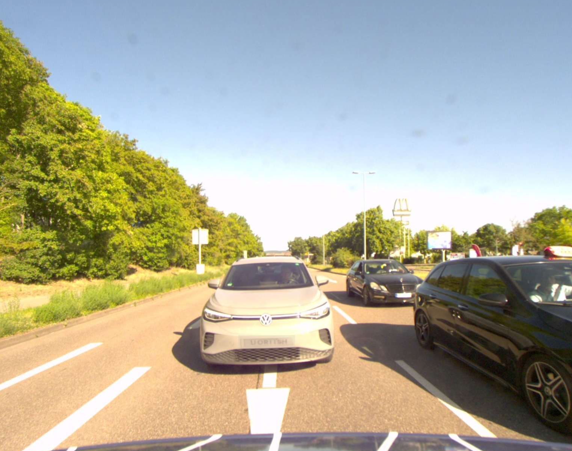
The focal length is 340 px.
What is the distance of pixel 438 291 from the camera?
5361mm

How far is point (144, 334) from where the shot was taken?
7969 mm

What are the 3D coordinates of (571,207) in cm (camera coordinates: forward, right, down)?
(6917, 5580, -331)

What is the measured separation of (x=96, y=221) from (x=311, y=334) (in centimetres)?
1671

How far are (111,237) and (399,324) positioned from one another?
18.0 metres

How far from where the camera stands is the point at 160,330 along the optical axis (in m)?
8.30

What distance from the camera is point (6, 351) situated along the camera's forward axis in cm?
642

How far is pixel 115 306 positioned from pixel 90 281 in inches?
371

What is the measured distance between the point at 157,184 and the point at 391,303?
2651 centimetres

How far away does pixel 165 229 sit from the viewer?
94.5ft

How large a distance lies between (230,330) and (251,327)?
263 mm

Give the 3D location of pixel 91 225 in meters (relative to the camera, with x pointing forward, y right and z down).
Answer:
(17.30, -9.97, 0.01)

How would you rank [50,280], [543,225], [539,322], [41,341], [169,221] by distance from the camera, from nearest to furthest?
1. [539,322]
2. [41,341]
3. [50,280]
4. [169,221]
5. [543,225]

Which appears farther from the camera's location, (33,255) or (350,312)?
(33,255)

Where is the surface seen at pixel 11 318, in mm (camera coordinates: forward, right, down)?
(7867, -6614, 2252)

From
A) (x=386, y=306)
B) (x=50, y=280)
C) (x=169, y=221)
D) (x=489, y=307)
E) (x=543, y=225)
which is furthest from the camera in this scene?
(x=543, y=225)

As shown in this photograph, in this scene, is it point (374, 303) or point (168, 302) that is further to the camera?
point (168, 302)

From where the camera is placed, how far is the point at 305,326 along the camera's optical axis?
454cm

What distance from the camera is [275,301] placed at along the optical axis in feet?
16.2

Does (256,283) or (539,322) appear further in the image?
(256,283)

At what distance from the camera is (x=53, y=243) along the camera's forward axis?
48.6 feet

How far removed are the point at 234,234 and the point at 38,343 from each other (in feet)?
220

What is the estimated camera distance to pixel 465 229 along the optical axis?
215 ft
